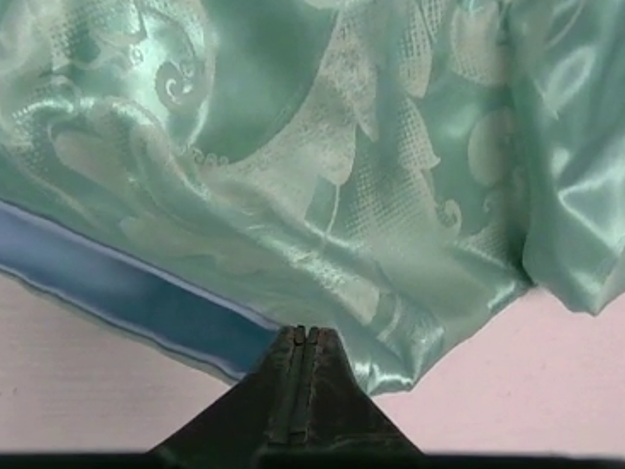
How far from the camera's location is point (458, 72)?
280 millimetres

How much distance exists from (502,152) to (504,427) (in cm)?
15.1

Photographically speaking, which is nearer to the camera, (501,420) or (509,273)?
(509,273)

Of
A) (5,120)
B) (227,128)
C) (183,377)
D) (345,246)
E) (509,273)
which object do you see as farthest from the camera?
(509,273)

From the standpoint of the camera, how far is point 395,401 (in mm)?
325

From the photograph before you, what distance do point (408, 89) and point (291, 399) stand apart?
0.647ft

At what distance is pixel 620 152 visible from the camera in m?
0.304

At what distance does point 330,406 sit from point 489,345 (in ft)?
0.833

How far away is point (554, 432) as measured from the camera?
0.364 meters

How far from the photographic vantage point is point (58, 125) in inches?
8.74

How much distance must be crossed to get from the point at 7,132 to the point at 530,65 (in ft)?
0.658

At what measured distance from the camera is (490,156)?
29.6 cm

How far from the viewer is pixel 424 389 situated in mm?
328

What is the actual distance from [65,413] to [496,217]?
0.205 metres

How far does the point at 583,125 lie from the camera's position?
28.9 cm

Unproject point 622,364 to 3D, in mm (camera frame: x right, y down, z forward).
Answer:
(173, 72, 365)

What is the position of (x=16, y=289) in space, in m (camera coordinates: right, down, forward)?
(-0.113, 0.021, 0.258)

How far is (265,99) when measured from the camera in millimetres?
253

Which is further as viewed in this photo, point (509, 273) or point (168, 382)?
point (509, 273)

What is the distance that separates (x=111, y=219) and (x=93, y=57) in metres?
0.054

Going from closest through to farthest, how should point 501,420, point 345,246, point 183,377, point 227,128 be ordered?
1. point 227,128
2. point 345,246
3. point 183,377
4. point 501,420

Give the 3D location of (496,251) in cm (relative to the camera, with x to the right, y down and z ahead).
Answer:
(8.5, 0.8, 30.7)

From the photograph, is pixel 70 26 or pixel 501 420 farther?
pixel 501 420
